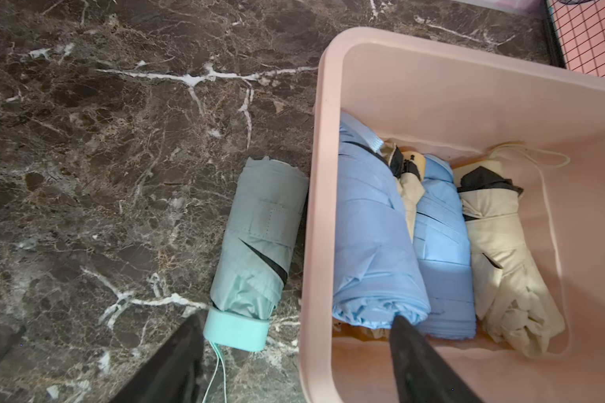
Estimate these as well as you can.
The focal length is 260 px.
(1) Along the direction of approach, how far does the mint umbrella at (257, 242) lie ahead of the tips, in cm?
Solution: Around 12.3 cm to go.
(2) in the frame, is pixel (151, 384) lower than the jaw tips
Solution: Yes.
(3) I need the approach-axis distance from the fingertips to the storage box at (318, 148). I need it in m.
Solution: About 0.076 m.
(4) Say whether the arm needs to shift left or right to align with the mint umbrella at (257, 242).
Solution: Pretty sure it's left.
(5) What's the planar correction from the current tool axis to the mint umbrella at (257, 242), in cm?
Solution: It's 3.3 cm left and 6.4 cm down in the gripper's frame.
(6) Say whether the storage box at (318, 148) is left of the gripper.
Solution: No.
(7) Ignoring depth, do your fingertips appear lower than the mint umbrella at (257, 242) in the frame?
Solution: Yes.
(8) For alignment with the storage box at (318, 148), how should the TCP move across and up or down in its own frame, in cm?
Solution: The sideways and vertical offset from the gripper's axis to the storage box at (318, 148) is 1.3 cm right and 3.6 cm up.
